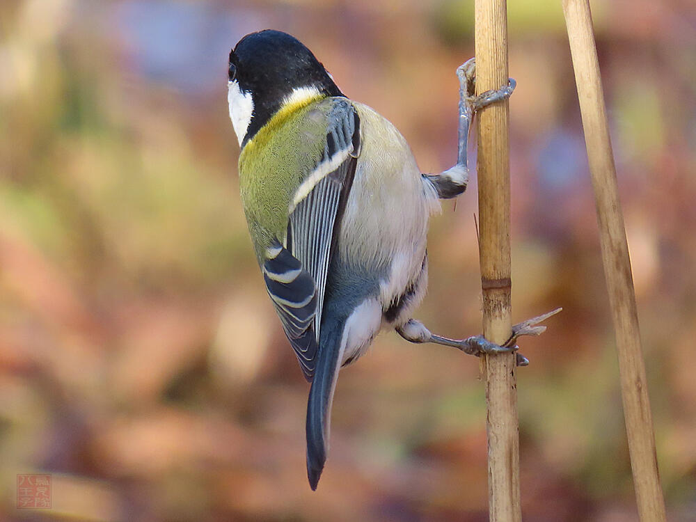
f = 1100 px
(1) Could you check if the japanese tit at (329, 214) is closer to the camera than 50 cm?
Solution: Yes
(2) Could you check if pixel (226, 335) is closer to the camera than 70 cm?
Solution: Yes
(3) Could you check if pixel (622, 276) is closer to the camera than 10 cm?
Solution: No
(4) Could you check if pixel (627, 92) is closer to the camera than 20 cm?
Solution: No
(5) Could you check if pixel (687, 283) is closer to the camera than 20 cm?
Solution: No
